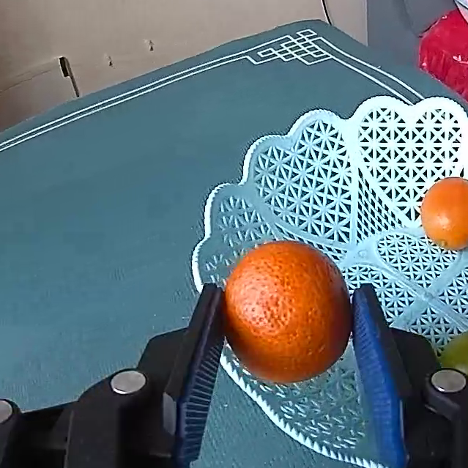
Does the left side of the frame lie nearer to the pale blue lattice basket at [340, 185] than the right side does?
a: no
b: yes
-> a
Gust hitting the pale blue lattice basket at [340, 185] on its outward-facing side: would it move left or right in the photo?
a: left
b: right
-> a
